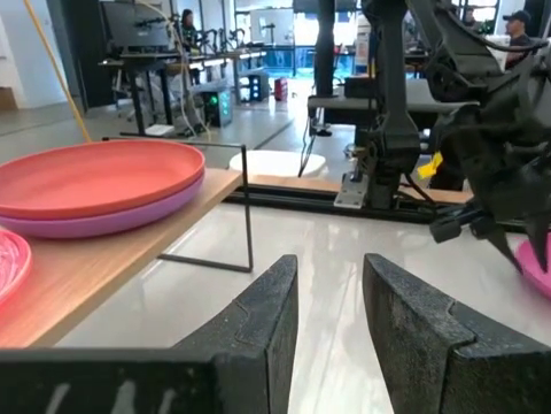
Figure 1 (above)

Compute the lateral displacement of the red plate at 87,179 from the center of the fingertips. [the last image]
Left by 243 mm

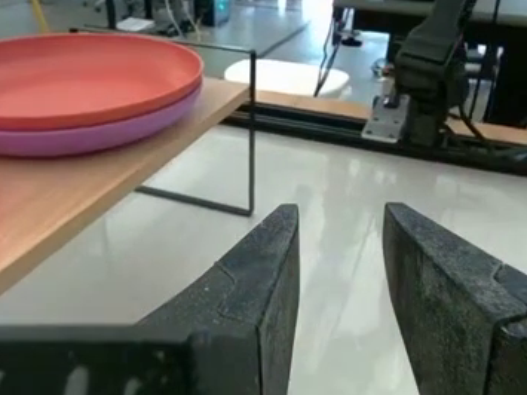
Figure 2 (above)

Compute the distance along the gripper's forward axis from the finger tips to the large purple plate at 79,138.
177 mm

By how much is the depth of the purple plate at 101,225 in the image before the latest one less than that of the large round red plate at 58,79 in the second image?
119 mm

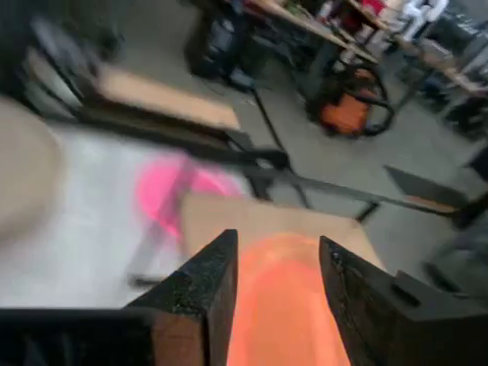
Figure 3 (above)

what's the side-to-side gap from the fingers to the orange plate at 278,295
Right by 13 mm

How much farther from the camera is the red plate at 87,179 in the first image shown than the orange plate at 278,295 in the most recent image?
189 mm

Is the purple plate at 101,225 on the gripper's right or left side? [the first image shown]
Left

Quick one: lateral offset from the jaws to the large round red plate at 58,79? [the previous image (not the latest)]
Left by 216 mm

